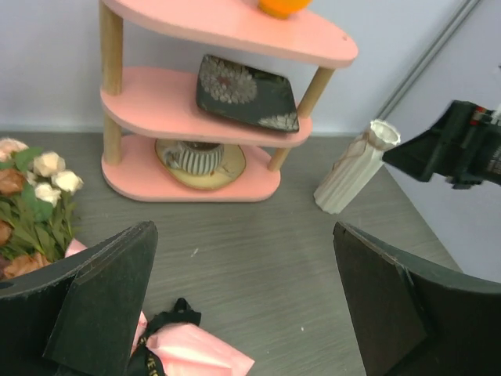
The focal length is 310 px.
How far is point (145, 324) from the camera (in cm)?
41.2
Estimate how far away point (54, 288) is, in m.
0.07
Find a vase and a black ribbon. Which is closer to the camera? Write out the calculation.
Vase: at (361, 160), depth ≈ 63.5 cm
Black ribbon: at (145, 363), depth ≈ 36.9 cm
Depths: 36.9 < 63.5
Closer: black ribbon
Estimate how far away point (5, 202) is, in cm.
44.1
